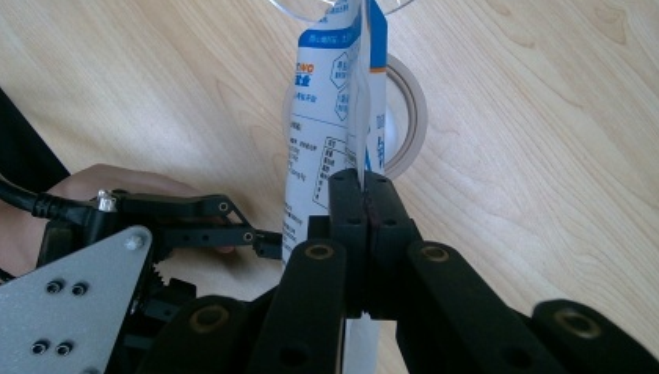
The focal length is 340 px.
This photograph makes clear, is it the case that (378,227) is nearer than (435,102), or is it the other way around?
(378,227)

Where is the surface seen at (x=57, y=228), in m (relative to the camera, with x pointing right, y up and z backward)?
(-0.115, -0.018, -0.143)

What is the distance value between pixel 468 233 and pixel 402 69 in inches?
6.19

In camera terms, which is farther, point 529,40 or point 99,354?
point 529,40

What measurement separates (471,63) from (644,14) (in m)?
0.148

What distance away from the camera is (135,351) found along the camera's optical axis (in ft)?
0.585

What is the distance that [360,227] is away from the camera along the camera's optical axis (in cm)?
8.1

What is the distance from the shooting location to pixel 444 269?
69mm

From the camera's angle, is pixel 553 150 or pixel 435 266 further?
pixel 553 150

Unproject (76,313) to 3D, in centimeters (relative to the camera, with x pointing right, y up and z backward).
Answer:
(-9.3, -4.6, -12.4)

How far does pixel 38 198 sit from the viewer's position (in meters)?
0.142

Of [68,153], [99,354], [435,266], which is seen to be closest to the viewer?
[435,266]

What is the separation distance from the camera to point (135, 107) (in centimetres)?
27.3

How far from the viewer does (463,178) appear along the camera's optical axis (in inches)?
10.98

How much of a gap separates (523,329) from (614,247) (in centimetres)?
31.0

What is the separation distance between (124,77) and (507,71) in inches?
12.25

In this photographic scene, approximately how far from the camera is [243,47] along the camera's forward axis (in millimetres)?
274

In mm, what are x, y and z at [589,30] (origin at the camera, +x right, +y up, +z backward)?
(214, 129, -279)

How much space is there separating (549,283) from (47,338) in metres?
0.327

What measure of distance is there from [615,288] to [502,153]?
0.486ft

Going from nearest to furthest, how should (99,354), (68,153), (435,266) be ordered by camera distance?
(435,266)
(99,354)
(68,153)

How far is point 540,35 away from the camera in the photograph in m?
0.279

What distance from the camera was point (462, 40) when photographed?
27.7 cm
